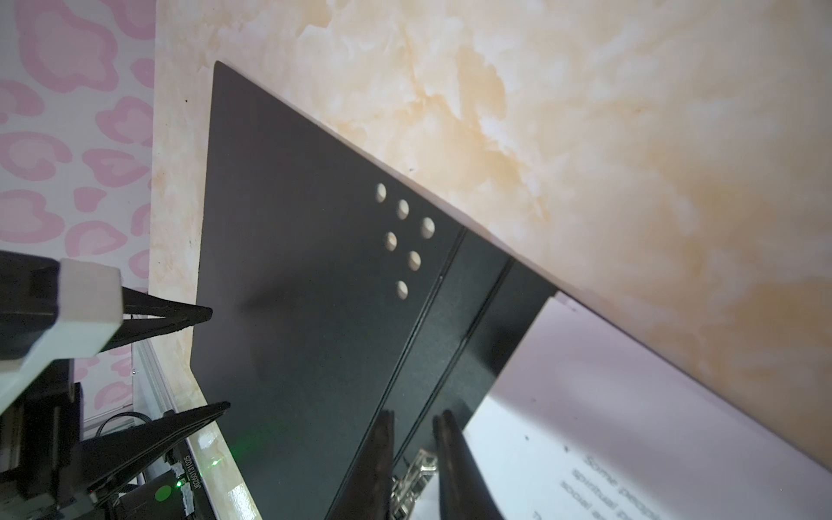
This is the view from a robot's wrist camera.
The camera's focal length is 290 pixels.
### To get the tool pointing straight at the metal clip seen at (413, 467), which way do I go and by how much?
0.2 cm right / 5.5 cm down

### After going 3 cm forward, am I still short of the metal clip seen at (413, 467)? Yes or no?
no

